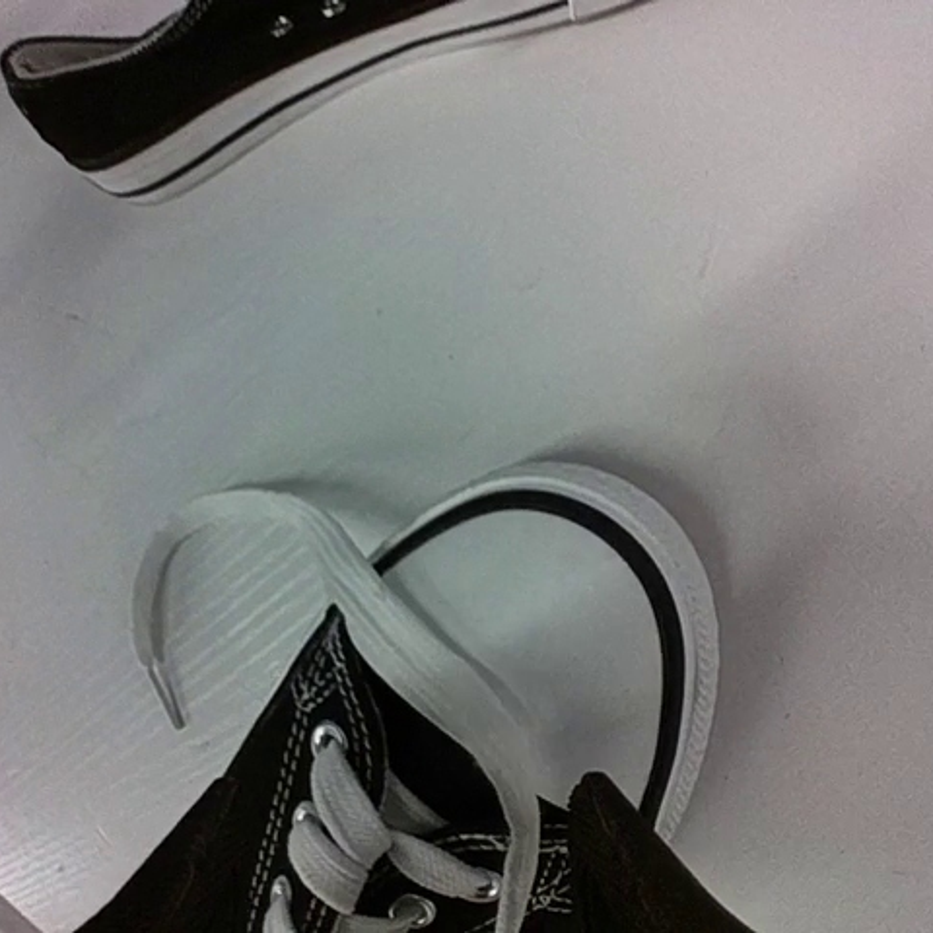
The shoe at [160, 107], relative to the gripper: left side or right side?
left
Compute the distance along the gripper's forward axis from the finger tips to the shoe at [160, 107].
14.8 centimetres
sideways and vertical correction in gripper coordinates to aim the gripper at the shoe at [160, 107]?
left: 8.0 centimetres, up: 10.8 centimetres
